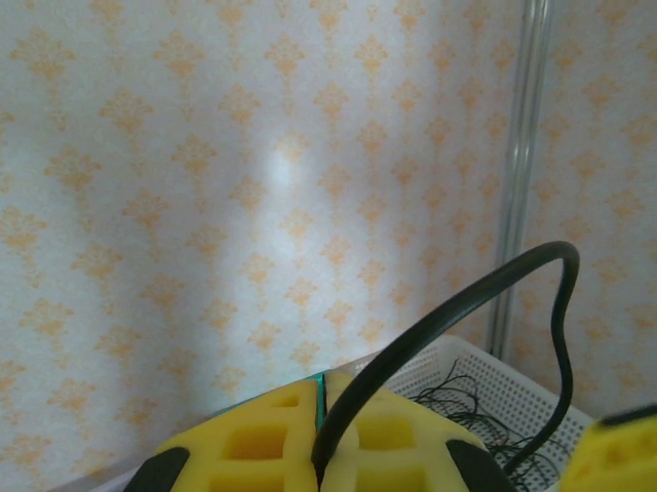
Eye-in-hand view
Operator: camera to point (43,391) distance pls
A. 76.3 cm B. 53.9 cm
Robot: B
Operator: camera to point (374,221) distance pls
A. 193.6 cm B. 43.6 cm C. 117.7 cm D. 71.6 cm
Robot: D
Operator: camera to point (287,129) distance pls
A. 59.0 cm B. 92.9 cm C. 146.3 cm D. 37.5 cm
Robot: A
Operator: camera to point (446,29) distance pls
A. 289.0 cm B. 138.3 cm C. 66.2 cm
Robot: C
